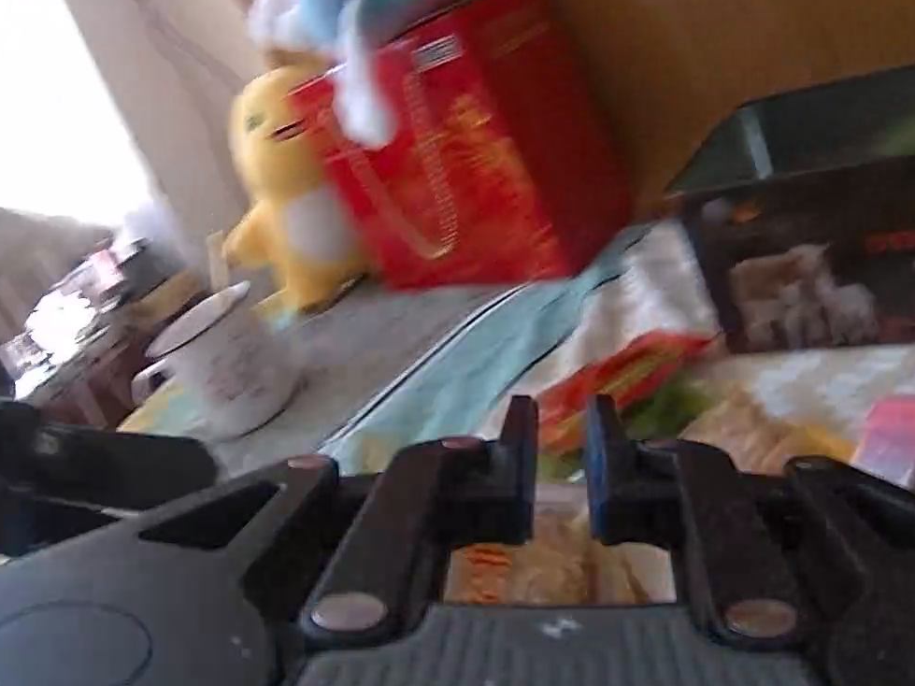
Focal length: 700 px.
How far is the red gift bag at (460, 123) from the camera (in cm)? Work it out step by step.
True size ≈ 19.0 cm
Opposite edges: (410, 29), (543, 277)
Size in pixels = sqrt((543 - 410)^2 + (277 - 29)^2) = 281 px
Distance = focal length * true size / size in pixels = 700 * 19.0 / 281 = 47.3 cm
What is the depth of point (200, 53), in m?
0.781
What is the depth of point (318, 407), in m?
0.441
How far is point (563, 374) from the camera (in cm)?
35.1
